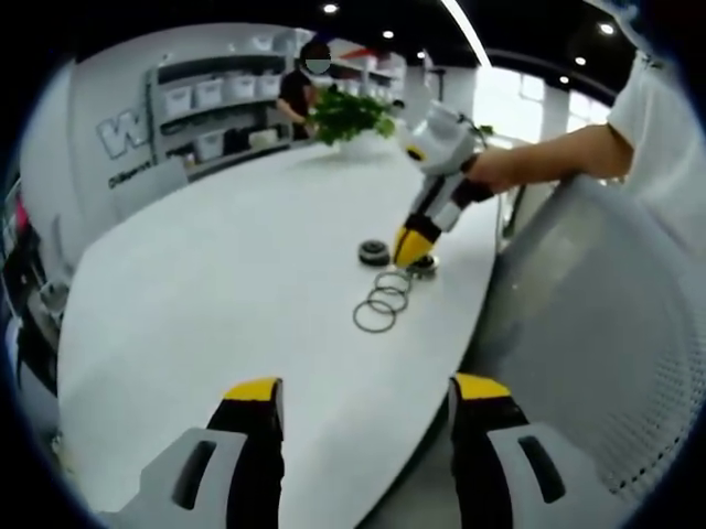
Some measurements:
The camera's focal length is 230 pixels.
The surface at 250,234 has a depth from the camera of 396 mm.
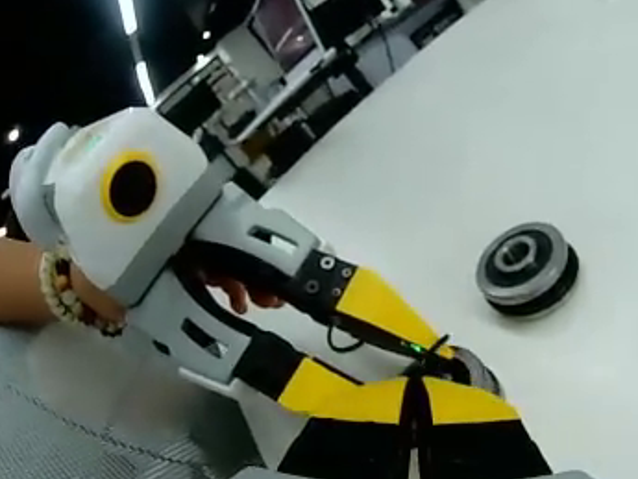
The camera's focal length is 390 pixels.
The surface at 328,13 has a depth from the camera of 2265 mm.
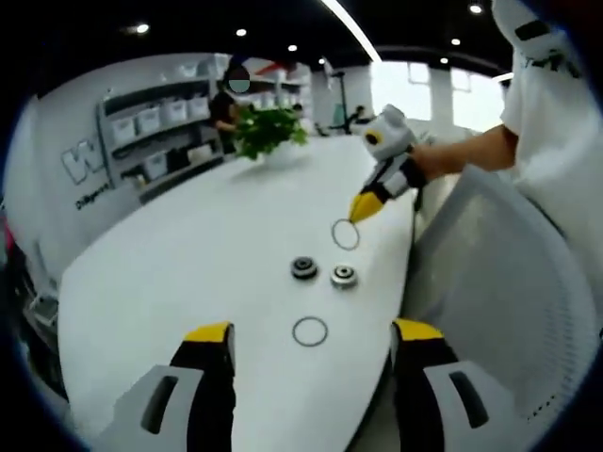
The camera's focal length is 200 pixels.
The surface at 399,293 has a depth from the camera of 261 mm.
